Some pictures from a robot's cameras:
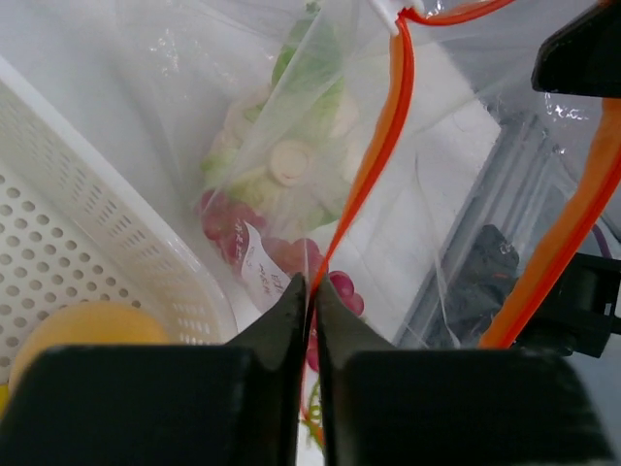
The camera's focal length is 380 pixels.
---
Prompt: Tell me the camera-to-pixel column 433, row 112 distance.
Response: roughly 45.4 centimetres

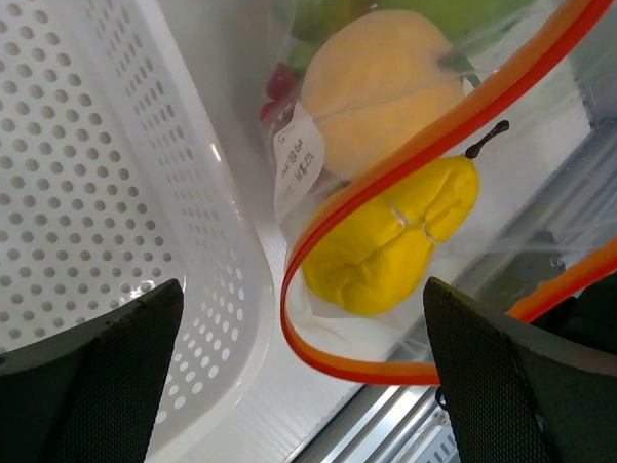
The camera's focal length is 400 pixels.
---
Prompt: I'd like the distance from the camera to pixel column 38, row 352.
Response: roughly 8.2 centimetres

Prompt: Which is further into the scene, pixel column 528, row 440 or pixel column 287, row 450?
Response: pixel column 287, row 450

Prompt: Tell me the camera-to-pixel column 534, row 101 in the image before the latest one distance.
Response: roughly 53.5 centimetres

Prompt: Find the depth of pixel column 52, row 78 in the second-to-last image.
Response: roughly 27.0 centimetres

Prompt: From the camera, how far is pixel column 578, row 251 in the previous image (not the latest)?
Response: roughly 34.1 centimetres

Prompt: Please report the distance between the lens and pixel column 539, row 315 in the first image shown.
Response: roughly 31.8 centimetres

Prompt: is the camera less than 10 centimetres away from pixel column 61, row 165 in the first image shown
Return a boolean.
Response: false

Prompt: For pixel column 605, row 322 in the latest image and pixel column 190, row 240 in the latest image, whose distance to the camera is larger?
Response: pixel column 605, row 322 in the latest image

